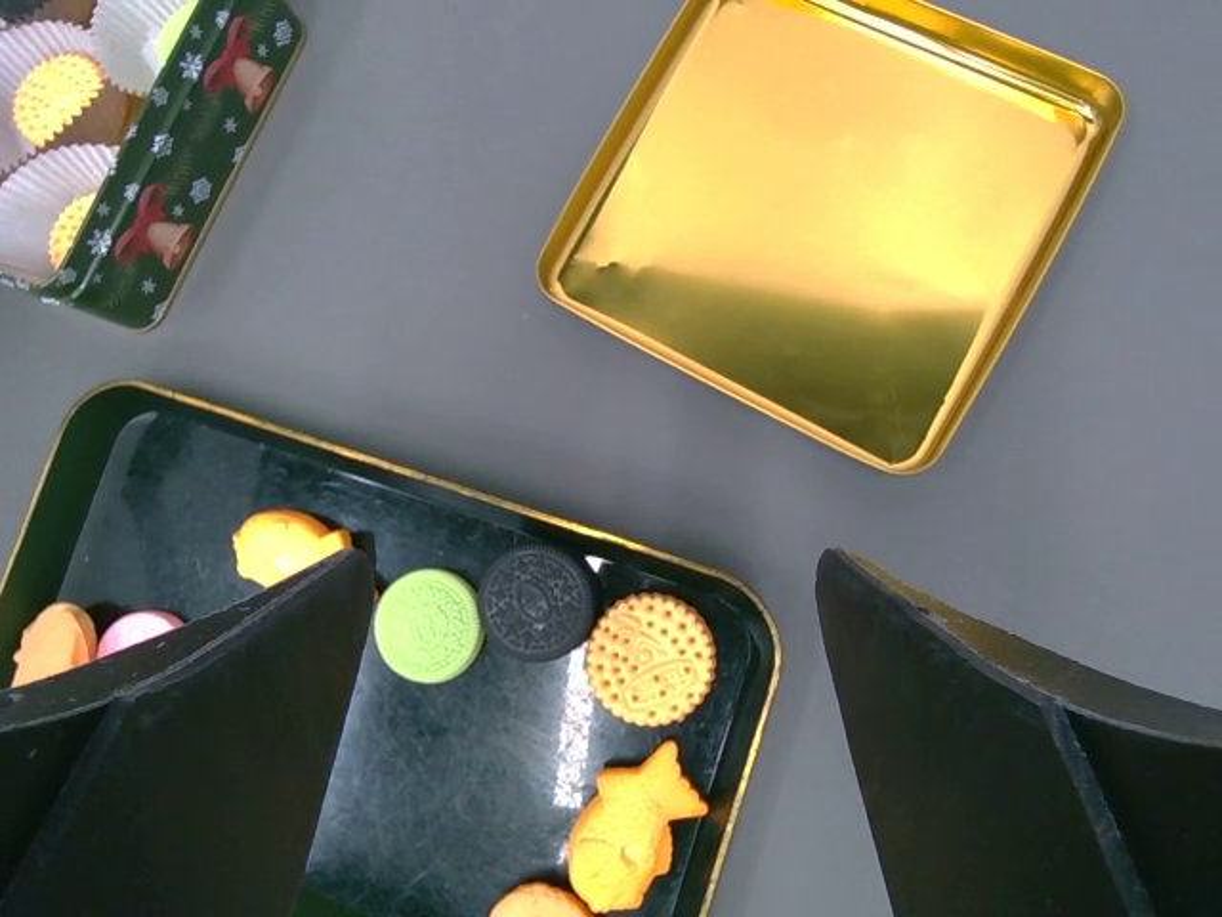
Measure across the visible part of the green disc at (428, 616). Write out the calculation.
True span ≈ 4.3 cm
Opposite edges: (428, 570), (428, 682)
Apparent span = 682 − 570 = 112 px
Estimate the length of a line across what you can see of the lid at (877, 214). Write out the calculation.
True span ≈ 17.8 cm
Opposite edges: (636, 88), (1030, 295)
Apparent span = √((1030 − 636)² + (295 − 88)²) = 445 px
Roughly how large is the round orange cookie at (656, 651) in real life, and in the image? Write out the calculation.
True span ≈ 4.8 cm
Opposite edges: (623, 719), (681, 602)
Apparent span = √((681 − 623)² + (719 − 602)²) = 131 px
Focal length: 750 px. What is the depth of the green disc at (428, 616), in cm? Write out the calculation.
Depth = focal length × true span ÷ apparent span = 750 × 4.3 ÷ 112 = 28.8 cm
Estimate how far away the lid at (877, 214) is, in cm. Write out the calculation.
Depth = focal length × true span ÷ apparent span = 750 × 17.8 ÷ 445 = 30.0 cm
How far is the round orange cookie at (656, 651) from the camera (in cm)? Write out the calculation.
Depth = focal length × true span ÷ apparent span = 750 × 4.8 ÷ 131 = 27.5 cm
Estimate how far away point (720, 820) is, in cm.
26.2
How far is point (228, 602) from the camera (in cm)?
31.6
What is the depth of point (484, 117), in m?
0.329
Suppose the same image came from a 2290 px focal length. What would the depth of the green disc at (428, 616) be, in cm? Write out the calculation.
Depth = focal length × true span ÷ apparent span = 2290 × 4.3 ÷ 112 = 87.9 cm
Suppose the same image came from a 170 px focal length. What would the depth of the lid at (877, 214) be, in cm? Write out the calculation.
Depth = focal length × true span ÷ apparent span = 170 × 17.8 ÷ 445 = 6.8 cm
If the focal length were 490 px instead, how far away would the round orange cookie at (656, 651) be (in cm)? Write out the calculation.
Depth = focal length × true span ÷ apparent span = 490 × 4.8 ÷ 131 = 18.0 cm
